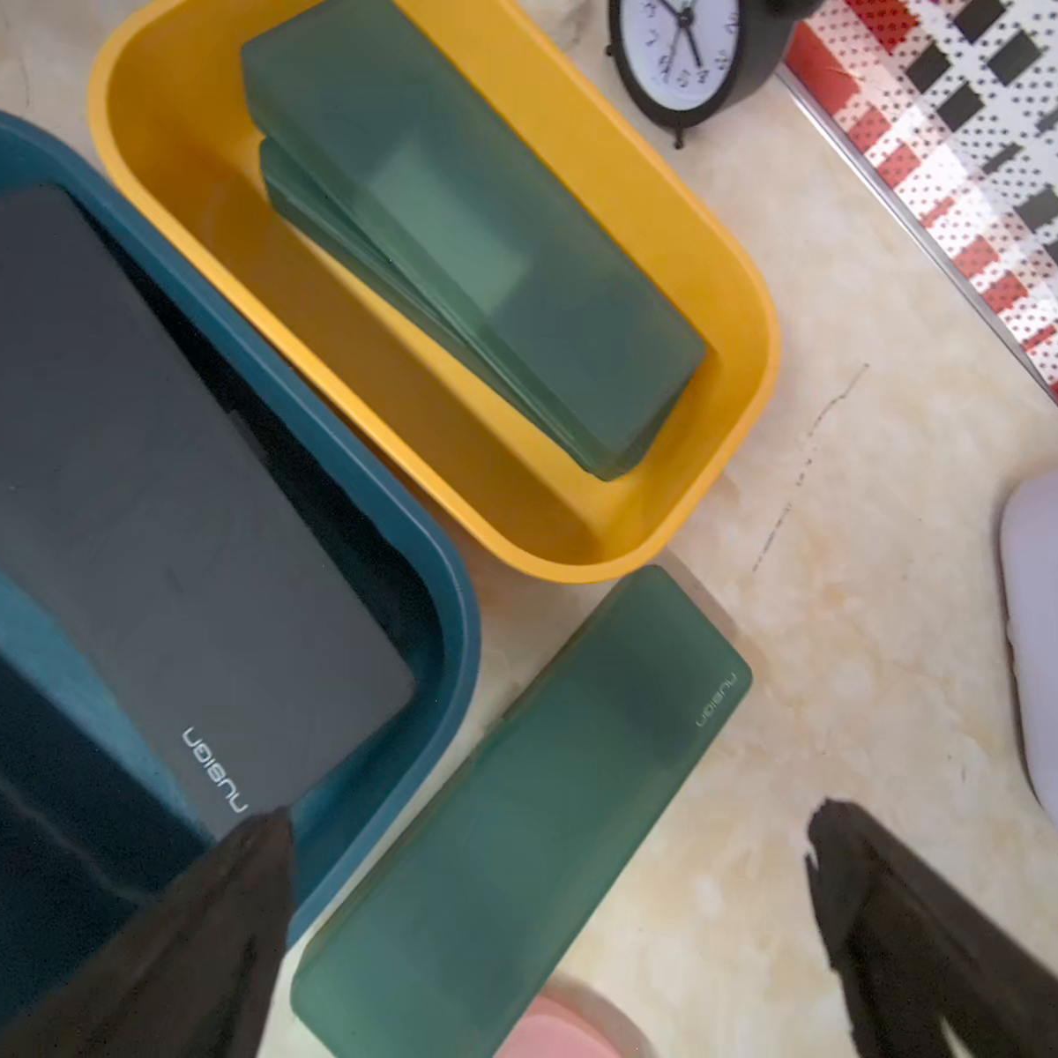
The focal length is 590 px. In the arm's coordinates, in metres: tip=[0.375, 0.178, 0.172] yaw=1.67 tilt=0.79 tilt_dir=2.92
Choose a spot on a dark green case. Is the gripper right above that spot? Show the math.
Dark green case: pixel (520, 804)
Where the gripper would land: (431, 761)
Gap right in the picture ≈ 0.032 m
Gap up in the picture ≈ -0.013 m
Picture right, in the arm's axes = (cos(yaw), sin(yaw)) = (cos(1.67), sin(1.67)) = (-0.099, 0.995)
Picture up, in the arm's axes = (-sin(yaw), cos(yaw)) = (-0.995, -0.099)
Move = gap right * picture right + gap up * picture up = 0.032 * (-0.099, 0.995) + (-0.013) * (-0.995, -0.099) = (0.010, 0.033) m
New position = tip + move = (0.375, 0.178) + (0.010, 0.033) = (0.385, 0.211) m
Length of the move = sqrt(0.010^2 + 0.033^2) = 0.034 m
Lined up (within 0.02 m)? 0.034 >= 0.02, so no
